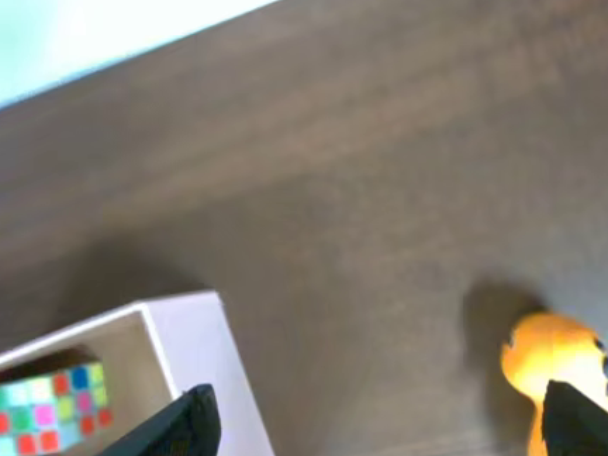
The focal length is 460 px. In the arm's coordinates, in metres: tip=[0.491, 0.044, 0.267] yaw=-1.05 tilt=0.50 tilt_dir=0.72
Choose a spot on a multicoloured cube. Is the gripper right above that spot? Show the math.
Multicoloured cube: pixel (49, 407)
Spot straight below the gripper: (407, 305)
Error right in the picture ≈ -0.263 m
Error up in the picture ≈ -0.076 m
Picture right, in the arm's axes = (cos(yaw), sin(yaw)) = (cos(-1.05), sin(-1.05)) = (0.498, -0.867)
Picture up, in the arm's axes = (-sin(yaw), cos(yaw)) = (0.867, 0.498)
Move = error right × picture right + error up × picture up = -0.263 × (0.498, -0.867) + (-0.076) × (0.867, 0.498) = (-0.197, 0.190) m
Target = tip + move = (0.491, 0.044) + (-0.197, 0.190) = (0.294, 0.234) m
Distance to move = √((-0.197)² + 0.190²) = 0.274 m
Lined up (within 0.02 m)? 0.274 ≥ 0.02, so no
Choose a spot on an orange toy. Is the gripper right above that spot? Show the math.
Orange toy: pixel (552, 351)
Spot straight below the gripper: (407, 305)
Error right in the picture ≈ 0.096 m
Error up in the picture ≈ -0.024 m
Picture right, in the arm's axes = (cos(yaw), sin(yaw)) = (cos(-1.05), sin(-1.05)) = (0.498, -0.867)
Picture up, in the arm's axes = (-sin(yaw), cos(yaw)) = (0.867, 0.498)
Move = error right × picture right + error up × picture up = 0.096 × (0.498, -0.867) + (-0.024) × (0.867, 0.498) = (0.027, -0.095) m
Target = tip + move = (0.491, 0.044) + (0.027, -0.095) = (0.518, -0.051) m
Distance to move = √(0.027² + (-0.095)²) = 0.099 m
Lined up (within 0.02 m)? 0.099 ≥ 0.02, so no
